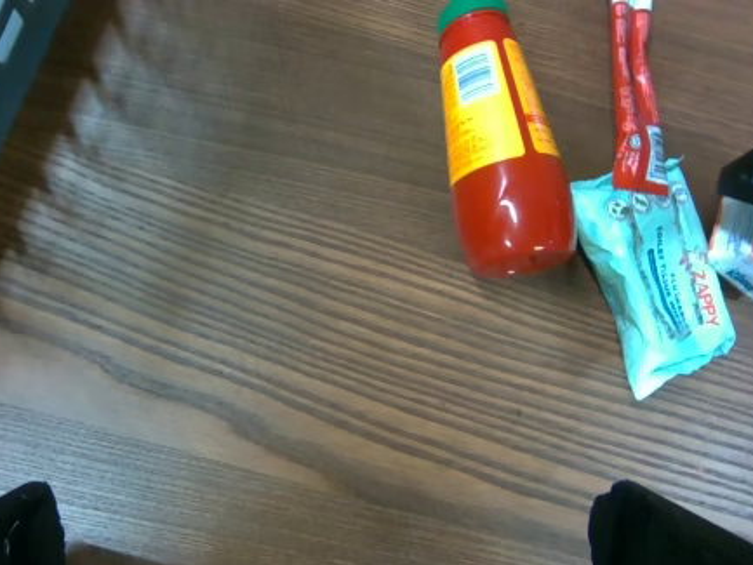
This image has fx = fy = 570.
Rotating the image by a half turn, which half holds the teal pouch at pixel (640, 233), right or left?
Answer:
Left.
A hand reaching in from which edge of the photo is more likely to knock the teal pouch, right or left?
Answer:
Right.
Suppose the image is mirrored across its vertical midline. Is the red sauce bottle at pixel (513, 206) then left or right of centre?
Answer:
Left.
